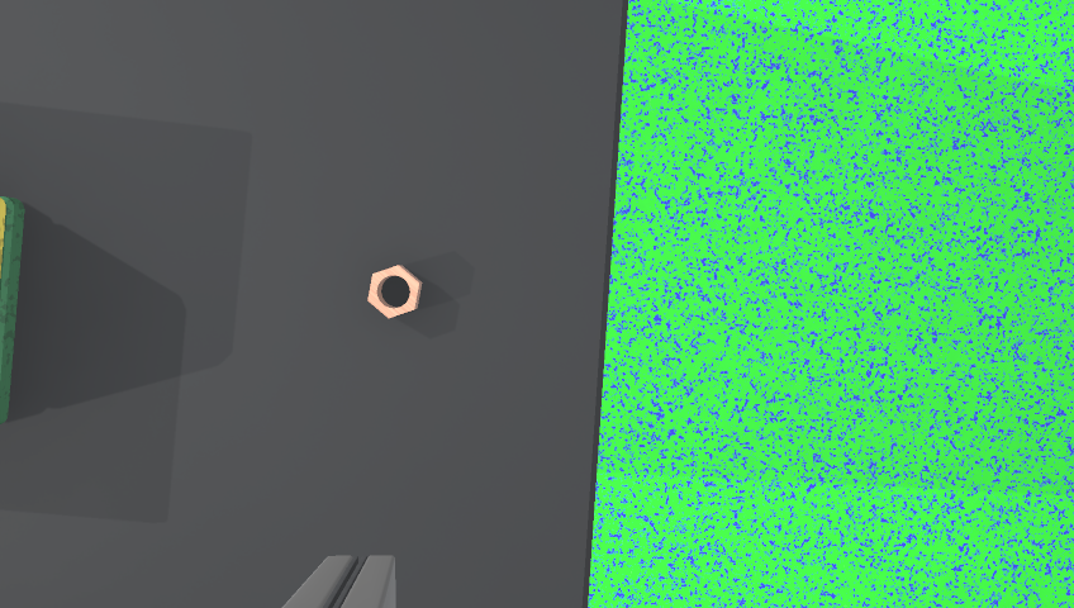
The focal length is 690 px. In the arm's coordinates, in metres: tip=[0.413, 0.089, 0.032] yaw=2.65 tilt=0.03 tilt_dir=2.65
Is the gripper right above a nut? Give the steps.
Nut: at (379, 299)
Going straight down, the gripper lands at: (418, 463)
Error right in the image ≈ -0.009 m
Error up in the image ≈ 0.047 m
Image right, in the arm's axes = (cos(yaw), sin(yaw)) = (cos(2.65), sin(2.65)) = (-0.882, 0.472)
Image up, in the arm's axes = (-sin(yaw), cos(yaw)) = (-0.472, -0.882)
Move = error right × image right + error up × image up = -0.009 × (-0.882, 0.472) + 0.047 × (-0.472, -0.882) = (-0.014, -0.046) m
New position = tip + move = (0.413, 0.089) + (-0.014, -0.046) = (0.399, 0.043) m
Distance to move = √((-0.014)² + (-0.046)²) = 0.048 m
Lined up (within 0.02 m)? 0.048 ≥ 0.02, so no
